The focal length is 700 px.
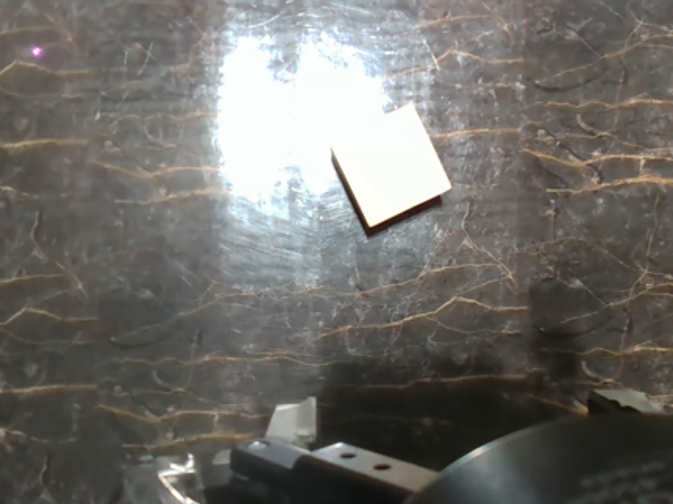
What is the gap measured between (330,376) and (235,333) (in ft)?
0.208

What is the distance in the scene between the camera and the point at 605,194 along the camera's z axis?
425 mm

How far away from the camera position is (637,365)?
0.428 m

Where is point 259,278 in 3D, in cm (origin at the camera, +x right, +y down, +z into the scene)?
(-4.6, 1.6, 42.5)

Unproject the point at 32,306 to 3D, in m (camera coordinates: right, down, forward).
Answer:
(-0.183, 0.033, 0.424)

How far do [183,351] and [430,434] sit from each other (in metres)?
0.157

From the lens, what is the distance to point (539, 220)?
16.74 inches

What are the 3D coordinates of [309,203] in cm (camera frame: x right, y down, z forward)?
(-1.6, -2.9, 42.4)

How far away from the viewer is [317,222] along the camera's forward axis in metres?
0.425

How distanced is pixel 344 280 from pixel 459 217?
0.259ft

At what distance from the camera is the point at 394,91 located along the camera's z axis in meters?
0.422

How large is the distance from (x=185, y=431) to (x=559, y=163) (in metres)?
0.277

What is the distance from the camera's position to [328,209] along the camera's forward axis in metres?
0.424

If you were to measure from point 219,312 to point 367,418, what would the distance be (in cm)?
11.0

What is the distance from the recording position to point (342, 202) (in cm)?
42.4

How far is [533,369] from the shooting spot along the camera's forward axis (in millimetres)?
428

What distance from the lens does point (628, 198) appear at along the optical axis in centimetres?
42.6

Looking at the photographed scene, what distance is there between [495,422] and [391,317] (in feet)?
0.291
